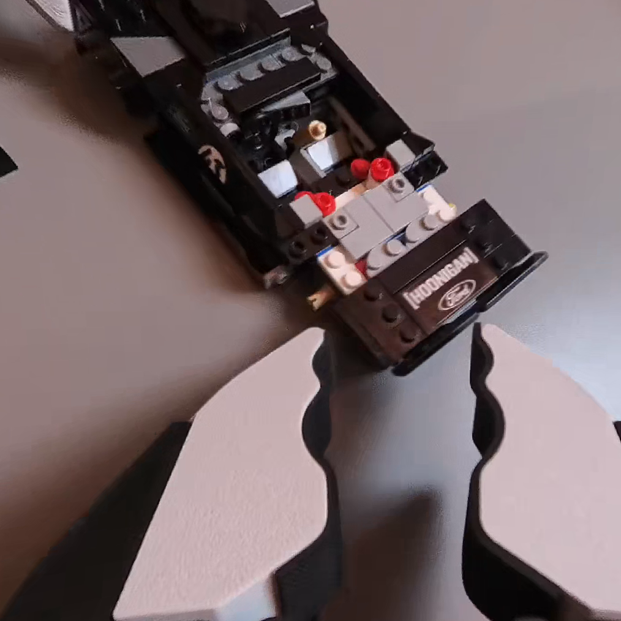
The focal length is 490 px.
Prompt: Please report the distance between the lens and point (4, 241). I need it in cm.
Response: Depth: 17.4 cm.

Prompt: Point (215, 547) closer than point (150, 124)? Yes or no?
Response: Yes

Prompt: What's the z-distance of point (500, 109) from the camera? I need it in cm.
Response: The depth is 20.9 cm.

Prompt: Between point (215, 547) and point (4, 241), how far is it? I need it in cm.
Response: Looks like 13.9 cm.

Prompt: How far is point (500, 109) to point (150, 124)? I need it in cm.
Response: They're about 13.7 cm apart.

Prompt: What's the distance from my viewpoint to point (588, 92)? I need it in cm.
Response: 21.7 cm.

